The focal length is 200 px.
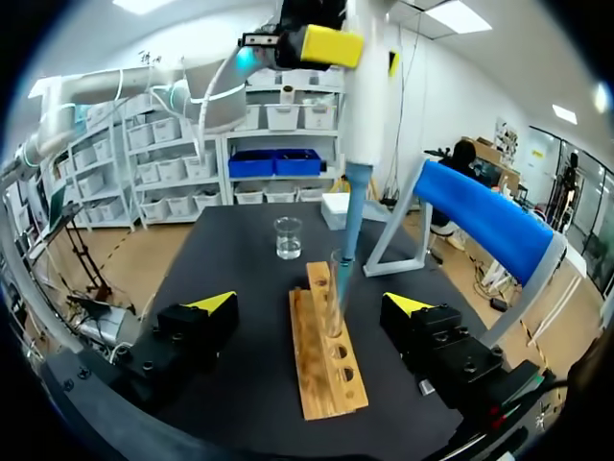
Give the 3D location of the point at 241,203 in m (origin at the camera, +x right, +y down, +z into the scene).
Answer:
(-0.705, -0.213, 1.962)

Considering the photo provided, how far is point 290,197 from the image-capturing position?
80.18 inches

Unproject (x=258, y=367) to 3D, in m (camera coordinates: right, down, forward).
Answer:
(-0.079, 0.217, 0.244)

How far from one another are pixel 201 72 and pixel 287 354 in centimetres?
45.7

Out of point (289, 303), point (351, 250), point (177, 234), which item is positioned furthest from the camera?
point (177, 234)

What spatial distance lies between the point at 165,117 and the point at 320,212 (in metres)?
2.348

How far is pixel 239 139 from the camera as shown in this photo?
206.5 centimetres

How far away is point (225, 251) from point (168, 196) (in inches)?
83.79

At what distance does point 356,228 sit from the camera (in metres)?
0.149

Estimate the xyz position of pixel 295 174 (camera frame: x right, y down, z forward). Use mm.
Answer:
(-145, -453, 1801)

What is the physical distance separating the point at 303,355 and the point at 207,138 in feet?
6.042

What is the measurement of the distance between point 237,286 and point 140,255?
1883mm

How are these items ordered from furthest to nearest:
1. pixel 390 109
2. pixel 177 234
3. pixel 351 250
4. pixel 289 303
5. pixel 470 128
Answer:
pixel 470 128 → pixel 390 109 → pixel 177 234 → pixel 289 303 → pixel 351 250

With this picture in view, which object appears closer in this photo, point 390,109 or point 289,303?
point 289,303

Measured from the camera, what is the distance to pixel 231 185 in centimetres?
185.0

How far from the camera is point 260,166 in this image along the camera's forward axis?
5.668ft

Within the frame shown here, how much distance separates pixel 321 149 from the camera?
7.514 feet

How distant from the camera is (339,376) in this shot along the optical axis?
0.171 m

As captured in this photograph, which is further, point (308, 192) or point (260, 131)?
point (308, 192)

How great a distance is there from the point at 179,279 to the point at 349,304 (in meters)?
0.377

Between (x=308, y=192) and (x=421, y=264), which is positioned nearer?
(x=421, y=264)

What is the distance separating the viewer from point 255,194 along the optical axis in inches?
76.85

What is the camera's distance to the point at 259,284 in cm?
40.0
